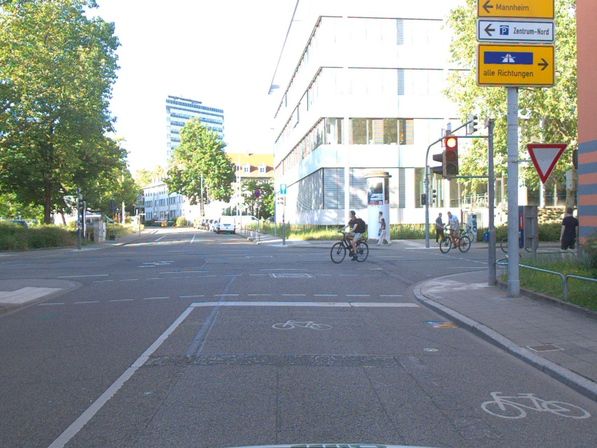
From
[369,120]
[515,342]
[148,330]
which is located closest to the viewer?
[515,342]

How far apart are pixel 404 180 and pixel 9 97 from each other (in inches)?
1126

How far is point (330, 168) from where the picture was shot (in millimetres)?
47195

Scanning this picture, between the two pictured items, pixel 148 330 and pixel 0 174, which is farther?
pixel 0 174

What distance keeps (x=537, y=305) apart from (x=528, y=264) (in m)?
2.43

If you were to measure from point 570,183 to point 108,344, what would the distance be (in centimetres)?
1576

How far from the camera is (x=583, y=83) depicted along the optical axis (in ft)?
55.6

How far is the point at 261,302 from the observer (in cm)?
1145

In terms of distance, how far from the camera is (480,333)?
868 cm

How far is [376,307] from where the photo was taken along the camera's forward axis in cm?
1094

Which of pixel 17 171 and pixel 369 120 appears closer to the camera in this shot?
pixel 17 171

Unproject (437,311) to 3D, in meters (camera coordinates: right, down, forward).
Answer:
(2.53, 1.50, 10.89)

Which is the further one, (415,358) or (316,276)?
(316,276)

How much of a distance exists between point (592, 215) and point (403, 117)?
31950 millimetres

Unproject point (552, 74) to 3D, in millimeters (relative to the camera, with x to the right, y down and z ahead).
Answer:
(4724, -2656, 11121)

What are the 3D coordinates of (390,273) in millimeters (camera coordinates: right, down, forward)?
(2660, 1354, 17405)

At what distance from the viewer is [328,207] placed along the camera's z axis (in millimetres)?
47142

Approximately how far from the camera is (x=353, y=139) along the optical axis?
52070 millimetres

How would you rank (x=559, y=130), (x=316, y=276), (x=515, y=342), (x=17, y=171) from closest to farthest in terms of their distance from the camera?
(x=515, y=342)
(x=316, y=276)
(x=559, y=130)
(x=17, y=171)

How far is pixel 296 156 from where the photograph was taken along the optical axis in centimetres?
6652

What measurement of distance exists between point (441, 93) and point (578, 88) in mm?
23821

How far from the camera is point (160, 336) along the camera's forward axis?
27.0 feet

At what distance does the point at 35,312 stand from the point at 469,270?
1210 centimetres
